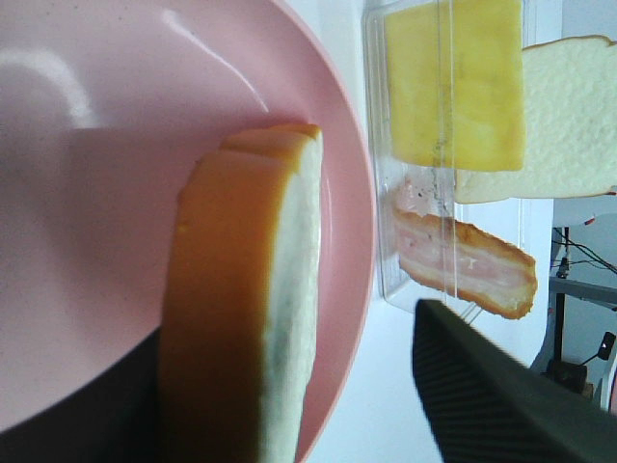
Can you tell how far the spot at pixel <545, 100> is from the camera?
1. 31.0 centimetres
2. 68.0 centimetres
1
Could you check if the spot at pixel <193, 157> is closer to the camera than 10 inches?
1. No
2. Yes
2
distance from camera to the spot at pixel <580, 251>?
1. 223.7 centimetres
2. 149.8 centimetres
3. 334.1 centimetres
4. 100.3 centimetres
3
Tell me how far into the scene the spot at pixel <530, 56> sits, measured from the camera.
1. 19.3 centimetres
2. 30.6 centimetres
2
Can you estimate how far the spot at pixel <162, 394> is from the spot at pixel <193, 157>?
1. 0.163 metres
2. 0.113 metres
2
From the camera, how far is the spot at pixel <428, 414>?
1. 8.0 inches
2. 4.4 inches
2
